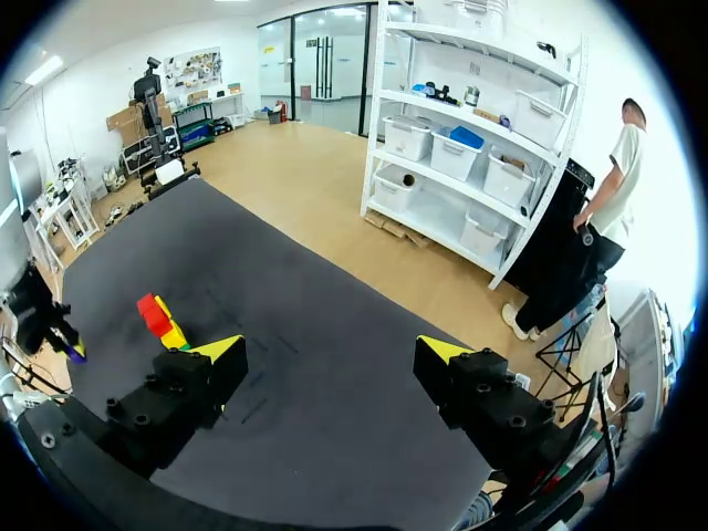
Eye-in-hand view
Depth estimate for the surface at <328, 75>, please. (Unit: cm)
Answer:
269.5cm, roughly.
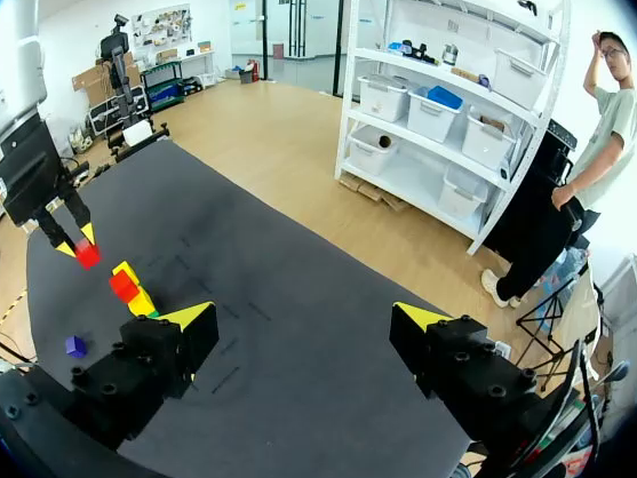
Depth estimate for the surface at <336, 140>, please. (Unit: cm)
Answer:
213.8cm, roughly.
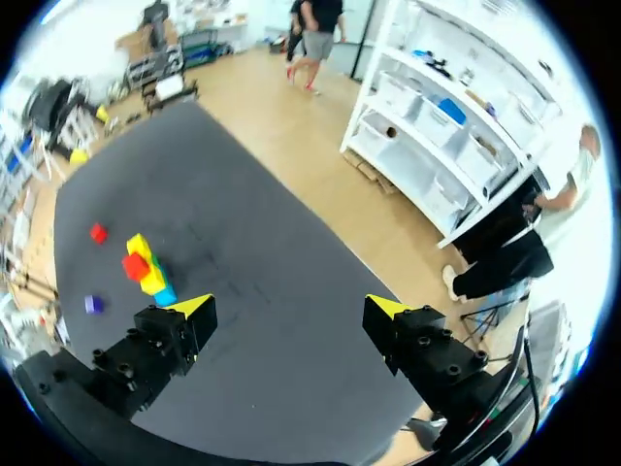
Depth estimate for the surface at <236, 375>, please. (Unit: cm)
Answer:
26.3cm, roughly.
